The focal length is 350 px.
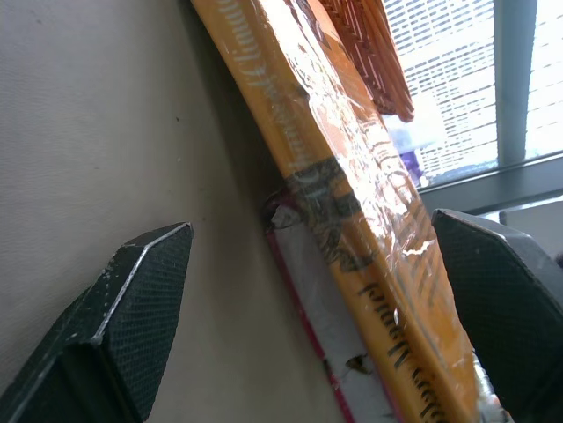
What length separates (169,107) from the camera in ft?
0.388

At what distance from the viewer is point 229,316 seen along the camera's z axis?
0.118 metres

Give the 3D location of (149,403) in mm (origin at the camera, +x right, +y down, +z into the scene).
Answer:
(-27, 39, 70)

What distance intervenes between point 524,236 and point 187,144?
102 mm

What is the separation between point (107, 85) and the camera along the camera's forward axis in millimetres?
100

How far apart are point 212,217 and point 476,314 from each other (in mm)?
85

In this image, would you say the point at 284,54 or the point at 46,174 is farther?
the point at 284,54

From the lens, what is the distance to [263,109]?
115 mm

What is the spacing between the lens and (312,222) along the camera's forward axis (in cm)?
10.9

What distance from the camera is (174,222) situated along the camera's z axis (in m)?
0.108

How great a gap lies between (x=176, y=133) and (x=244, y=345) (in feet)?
0.254

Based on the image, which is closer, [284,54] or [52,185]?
[52,185]

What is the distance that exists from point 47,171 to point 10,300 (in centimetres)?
2.9

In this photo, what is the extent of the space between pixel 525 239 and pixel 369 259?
0.040 meters

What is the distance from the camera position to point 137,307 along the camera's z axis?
0.067m

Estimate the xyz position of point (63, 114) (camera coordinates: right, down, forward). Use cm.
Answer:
(-5.4, -2.5, 8.6)

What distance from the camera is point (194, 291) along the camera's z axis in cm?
10.6

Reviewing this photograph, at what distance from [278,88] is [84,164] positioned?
6.2 cm

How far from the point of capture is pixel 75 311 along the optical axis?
61mm

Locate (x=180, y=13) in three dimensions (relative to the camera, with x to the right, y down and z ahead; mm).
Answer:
(-40, -79, 136)

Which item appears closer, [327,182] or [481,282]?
[481,282]
